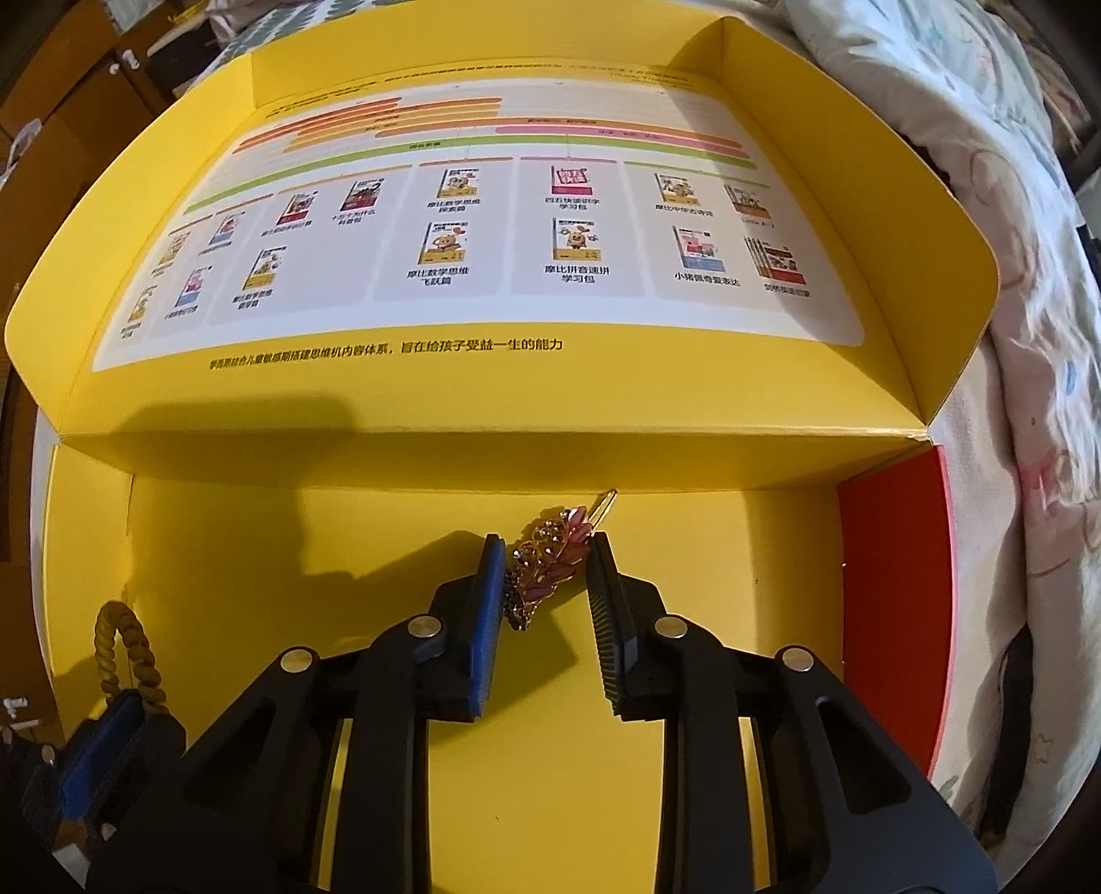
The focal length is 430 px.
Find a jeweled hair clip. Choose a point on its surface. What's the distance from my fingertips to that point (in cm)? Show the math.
Where the fingertips would meet: pixel (547, 559), depth ≈ 12.9 cm
Jeweled hair clip: pixel (548, 564), depth ≈ 12.2 cm
Forward = object depth − fingertip depth = 12.2 − 12.9 = -0.7 cm
Right of the fingertips ≈ 0.0 cm
Down from the fingertips ≈ 0.0 cm
Total distance = √(forward² + right² + down²) = √((-0.7)² + 0.0² + 0.0²) = 0.7 cm
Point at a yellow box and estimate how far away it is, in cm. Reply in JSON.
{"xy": [722, 618], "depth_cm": 12.2}
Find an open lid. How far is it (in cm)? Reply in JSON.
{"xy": [481, 226], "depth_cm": 11.0}
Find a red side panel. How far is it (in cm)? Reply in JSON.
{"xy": [894, 549], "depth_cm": 10.1}
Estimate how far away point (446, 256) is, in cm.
10.5
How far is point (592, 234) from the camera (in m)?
0.11
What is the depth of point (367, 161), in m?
0.13
